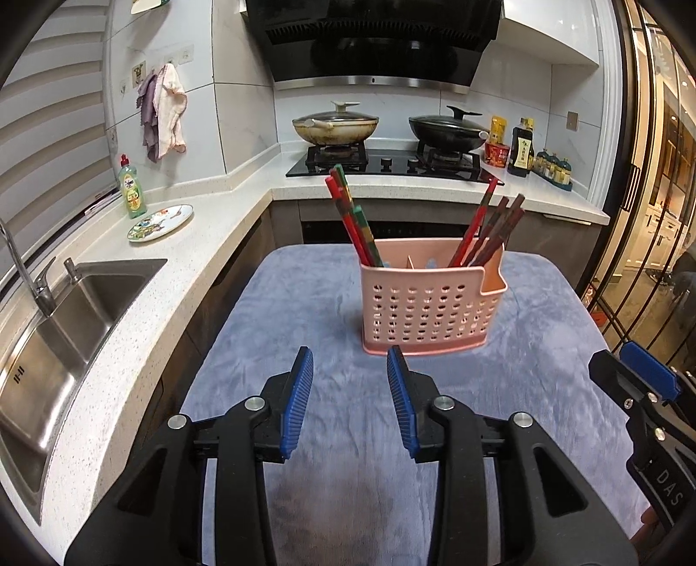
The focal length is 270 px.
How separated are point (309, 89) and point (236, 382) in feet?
4.055

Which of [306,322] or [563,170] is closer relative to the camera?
[306,322]

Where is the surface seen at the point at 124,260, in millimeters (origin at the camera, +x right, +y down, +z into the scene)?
(-520, -52, 459)

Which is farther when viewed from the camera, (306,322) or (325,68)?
(325,68)

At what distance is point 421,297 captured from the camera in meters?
0.291

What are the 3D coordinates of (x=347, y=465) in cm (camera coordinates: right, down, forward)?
(-0.2, 19.6, 24.0)

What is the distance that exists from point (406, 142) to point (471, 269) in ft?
3.612

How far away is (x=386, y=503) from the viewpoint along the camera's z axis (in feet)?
0.663

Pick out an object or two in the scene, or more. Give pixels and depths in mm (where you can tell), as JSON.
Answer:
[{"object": "plate", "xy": [161, 216], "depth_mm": 604}, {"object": "table", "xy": [304, 304], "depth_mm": 444}, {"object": "green soap bottle", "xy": [132, 187], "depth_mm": 616}, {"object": "steel sink", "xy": [65, 331]}, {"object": "pink perforated caddy", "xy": [424, 300], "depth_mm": 295}]

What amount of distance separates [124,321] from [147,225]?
1.267ft

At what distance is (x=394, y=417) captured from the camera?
0.284 metres

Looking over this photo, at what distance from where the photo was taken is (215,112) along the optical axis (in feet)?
1.942

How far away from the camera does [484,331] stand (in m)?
0.340

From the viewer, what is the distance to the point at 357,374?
1.098ft

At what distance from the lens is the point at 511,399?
0.278 metres

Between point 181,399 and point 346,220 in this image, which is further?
point 181,399

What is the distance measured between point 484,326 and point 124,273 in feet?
2.222

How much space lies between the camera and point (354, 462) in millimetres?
243
